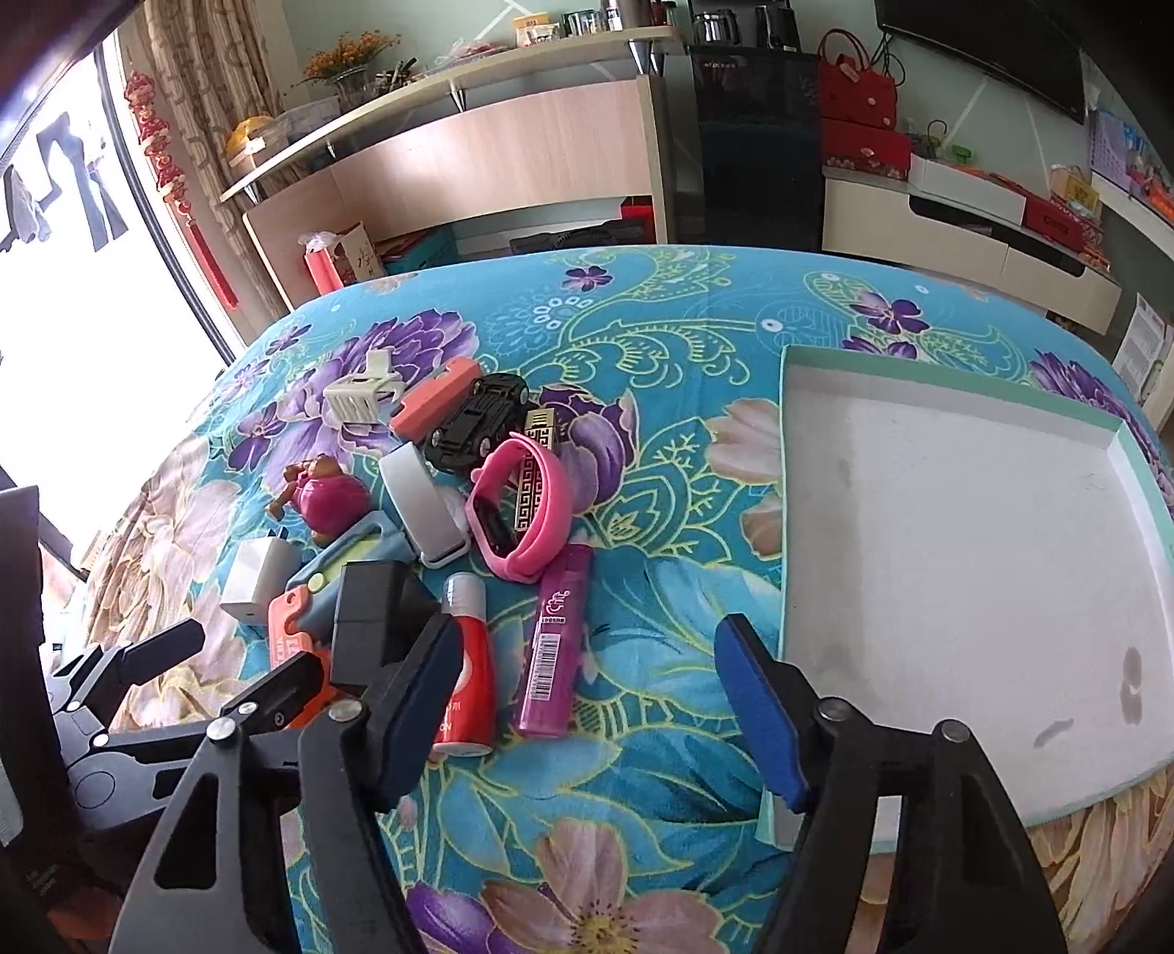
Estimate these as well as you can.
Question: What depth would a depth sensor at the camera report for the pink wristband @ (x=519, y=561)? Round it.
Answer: 7 inches

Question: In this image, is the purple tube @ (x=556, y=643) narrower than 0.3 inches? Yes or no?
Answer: no

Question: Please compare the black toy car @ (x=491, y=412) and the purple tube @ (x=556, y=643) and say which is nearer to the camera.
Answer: the purple tube

